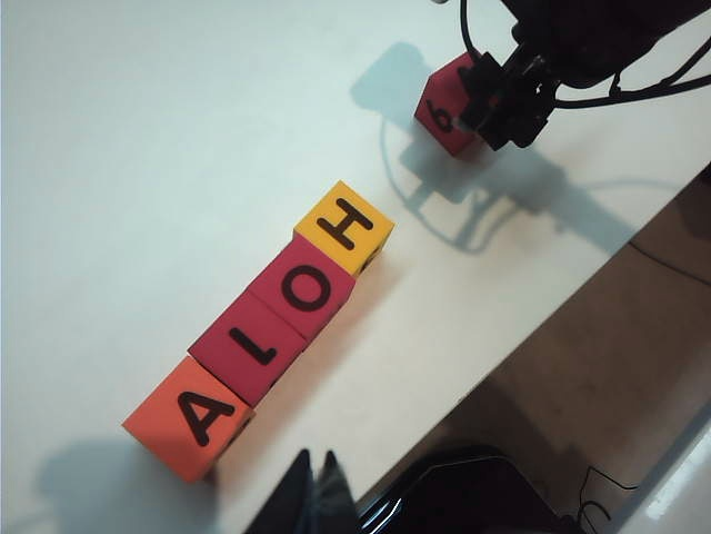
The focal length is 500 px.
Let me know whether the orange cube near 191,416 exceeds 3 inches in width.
no

